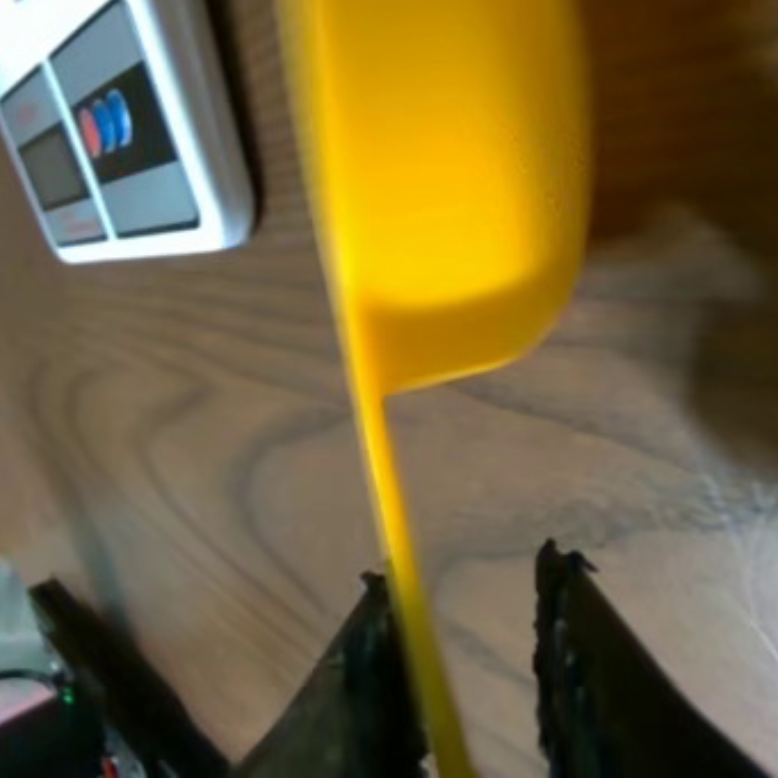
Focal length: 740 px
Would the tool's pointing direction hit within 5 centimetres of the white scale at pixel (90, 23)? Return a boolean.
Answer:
False
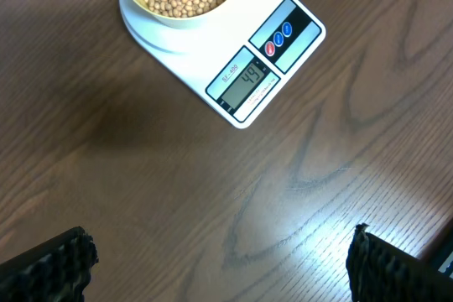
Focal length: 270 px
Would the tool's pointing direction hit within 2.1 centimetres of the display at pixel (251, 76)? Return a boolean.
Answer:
False
